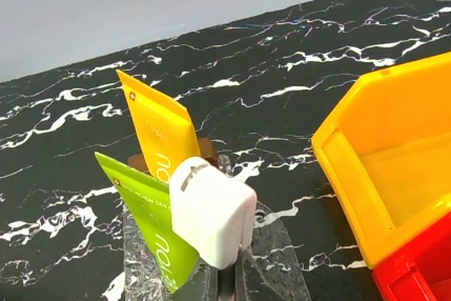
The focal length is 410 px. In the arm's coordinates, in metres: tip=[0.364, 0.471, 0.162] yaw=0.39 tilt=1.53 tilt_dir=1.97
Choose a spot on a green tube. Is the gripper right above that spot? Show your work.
Green tube: pixel (151, 242)
Where the gripper would land: (228, 263)
Error right in the picture ≈ -0.039 m
Error up in the picture ≈ 0.028 m
Picture right, in the arm's axes = (cos(yaw), sin(yaw)) = (cos(0.39), sin(0.39)) = (0.925, 0.380)
Picture up, in the arm's axes = (-sin(yaw), cos(yaw)) = (-0.380, 0.925)
Move = error right × picture right + error up × picture up = -0.039 × (0.925, 0.380) + 0.028 × (-0.380, 0.925) = (-0.047, 0.011) m
New position = tip + move = (0.364, 0.471) + (-0.047, 0.011) = (0.317, 0.482) m
Length of the move = √((-0.047)² + 0.011²) = 0.048 m
Lined up (within 0.02 m)? 0.048 ≥ 0.02, so no
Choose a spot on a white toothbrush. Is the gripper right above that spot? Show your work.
White toothbrush: pixel (206, 212)
Where the gripper would land: (228, 263)
Error right in the picture ≈ 0.001 m
Error up in the picture ≈ -0.009 m (measured parallel to the ground, though from here the point appears above the landing spot)
Picture right, in the arm's axes = (cos(yaw), sin(yaw)) = (cos(0.39), sin(0.39)) = (0.925, 0.380)
Picture up, in the arm's axes = (-sin(yaw), cos(yaw)) = (-0.380, 0.925)
Move = error right × picture right + error up × picture up = 0.001 × (0.925, 0.380) + (-0.009) × (-0.380, 0.925) = (0.004, -0.008) m
New position = tip + move = (0.364, 0.471) + (0.004, -0.008) = (0.368, 0.463) m
Length of the move = √(0.004² + (-0.008)²) = 0.009 m
Lined up (within 0.02 m)? 0.009 < 0.02, so yes
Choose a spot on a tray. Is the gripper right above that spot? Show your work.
Tray: pixel (277, 258)
Where the gripper would land: (228, 263)
Error right in the picture ≈ 0.015 m
Error up in the picture ≈ 0.085 m
Picture right, in the arm's axes = (cos(yaw), sin(yaw)) = (cos(0.39), sin(0.39)) = (0.925, 0.380)
Picture up, in the arm's axes = (-sin(yaw), cos(yaw)) = (-0.380, 0.925)
Move = error right × picture right + error up × picture up = 0.015 × (0.925, 0.380) + 0.085 × (-0.380, 0.925) = (-0.018, 0.084) m
New position = tip + move = (0.364, 0.471) + (-0.018, 0.084) = (0.346, 0.555) m
Length of the move = √((-0.018)² + 0.084²) = 0.086 m
Lined up (within 0.02 m)? 0.086 ≥ 0.02, so no
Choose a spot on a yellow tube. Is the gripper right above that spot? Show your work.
Yellow tube: pixel (158, 127)
Where the gripper would land: (228, 263)
Error right in the picture ≈ -0.032 m
Error up in the picture ≈ 0.072 m
Picture right, in the arm's axes = (cos(yaw), sin(yaw)) = (cos(0.39), sin(0.39)) = (0.925, 0.380)
Picture up, in the arm's axes = (-sin(yaw), cos(yaw)) = (-0.380, 0.925)
Move = error right × picture right + error up × picture up = -0.032 × (0.925, 0.380) + 0.072 × (-0.380, 0.925) = (-0.057, 0.054) m
New position = tip + move = (0.364, 0.471) + (-0.057, 0.054) = (0.307, 0.525) m
Length of the move = √((-0.057)² + 0.054²) = 0.079 m
Lined up (within 0.02 m)? 0.079 ≥ 0.02, so no
